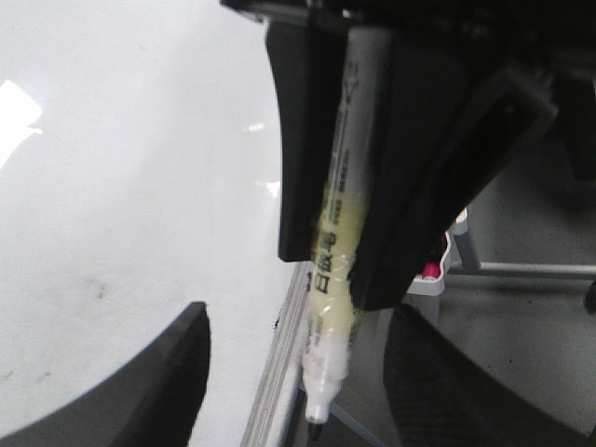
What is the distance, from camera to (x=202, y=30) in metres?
0.30

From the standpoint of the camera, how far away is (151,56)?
0.28 meters

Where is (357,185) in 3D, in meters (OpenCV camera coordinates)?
(0.016, -0.005, 0.125)

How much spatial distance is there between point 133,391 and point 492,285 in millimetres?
1122

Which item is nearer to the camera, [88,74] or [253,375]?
[253,375]

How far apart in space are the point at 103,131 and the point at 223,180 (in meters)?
0.07

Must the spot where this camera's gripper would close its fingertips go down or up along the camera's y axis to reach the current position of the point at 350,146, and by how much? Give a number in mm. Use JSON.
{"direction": "up", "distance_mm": 49}

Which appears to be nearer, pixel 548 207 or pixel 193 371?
pixel 193 371

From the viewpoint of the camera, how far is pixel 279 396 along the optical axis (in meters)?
0.22

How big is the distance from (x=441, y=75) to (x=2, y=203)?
0.20 m

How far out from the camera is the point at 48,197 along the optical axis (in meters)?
0.22

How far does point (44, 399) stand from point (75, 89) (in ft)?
0.51

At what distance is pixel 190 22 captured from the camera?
298 millimetres

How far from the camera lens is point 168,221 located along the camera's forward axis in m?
0.24

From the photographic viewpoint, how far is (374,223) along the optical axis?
0.400 feet

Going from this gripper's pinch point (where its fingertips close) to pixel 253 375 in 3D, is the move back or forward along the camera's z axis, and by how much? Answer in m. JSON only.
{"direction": "forward", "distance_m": 0.104}

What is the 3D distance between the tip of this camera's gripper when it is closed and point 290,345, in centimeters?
11.9

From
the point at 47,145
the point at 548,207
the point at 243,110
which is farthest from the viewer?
the point at 548,207

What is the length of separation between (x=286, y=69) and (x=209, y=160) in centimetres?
14.4

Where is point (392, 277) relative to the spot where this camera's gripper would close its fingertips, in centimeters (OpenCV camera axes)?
(2.6, -1.3, 1.0)

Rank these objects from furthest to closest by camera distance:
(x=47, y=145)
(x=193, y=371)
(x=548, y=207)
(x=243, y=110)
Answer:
(x=548, y=207) > (x=243, y=110) > (x=47, y=145) > (x=193, y=371)

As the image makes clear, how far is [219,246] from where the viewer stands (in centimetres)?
24.6

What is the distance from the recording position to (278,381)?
0.724 ft

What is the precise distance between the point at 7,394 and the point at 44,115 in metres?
0.14

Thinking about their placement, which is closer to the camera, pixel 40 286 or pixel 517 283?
pixel 40 286

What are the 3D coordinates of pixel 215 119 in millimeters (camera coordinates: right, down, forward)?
(-50, -51, 277)

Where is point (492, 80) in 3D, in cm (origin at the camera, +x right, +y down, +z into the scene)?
(4.1, -2.7, 9.9)
